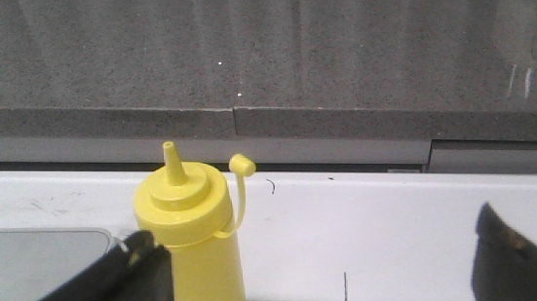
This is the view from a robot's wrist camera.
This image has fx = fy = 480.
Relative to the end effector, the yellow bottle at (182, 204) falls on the left.
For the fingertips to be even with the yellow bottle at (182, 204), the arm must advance 16.1 centimetres.
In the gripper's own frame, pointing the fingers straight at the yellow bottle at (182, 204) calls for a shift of 8.1 centimetres to the left and 7.4 centimetres down.
